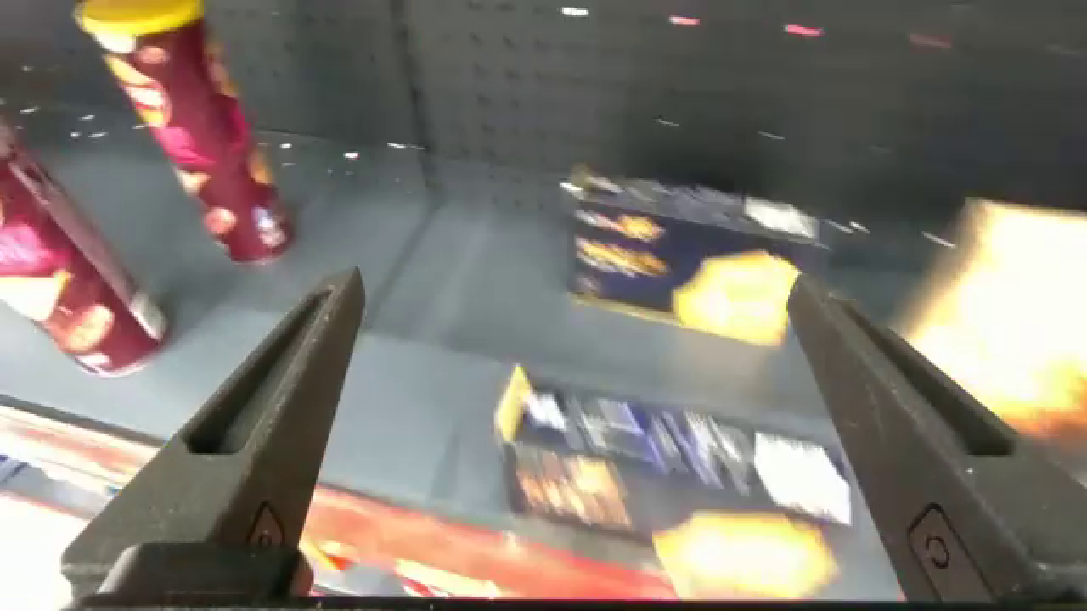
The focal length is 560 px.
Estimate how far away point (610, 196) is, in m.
0.393
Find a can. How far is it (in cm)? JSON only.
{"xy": [163, 58], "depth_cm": 36.5}
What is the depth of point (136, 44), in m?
0.354
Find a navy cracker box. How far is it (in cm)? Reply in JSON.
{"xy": [692, 253], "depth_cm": 40.3}
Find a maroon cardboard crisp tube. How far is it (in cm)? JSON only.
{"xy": [65, 285], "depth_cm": 36.3}
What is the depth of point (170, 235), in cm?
54.1
